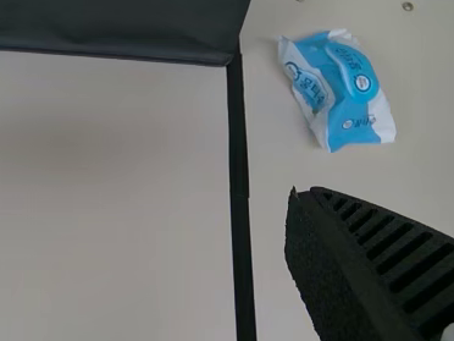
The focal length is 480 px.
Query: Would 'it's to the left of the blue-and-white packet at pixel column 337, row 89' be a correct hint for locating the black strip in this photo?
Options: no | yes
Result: yes
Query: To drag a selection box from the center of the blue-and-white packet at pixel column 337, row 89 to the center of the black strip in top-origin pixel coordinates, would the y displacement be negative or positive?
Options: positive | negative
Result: positive
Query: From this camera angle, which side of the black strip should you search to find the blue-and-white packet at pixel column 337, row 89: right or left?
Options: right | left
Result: right
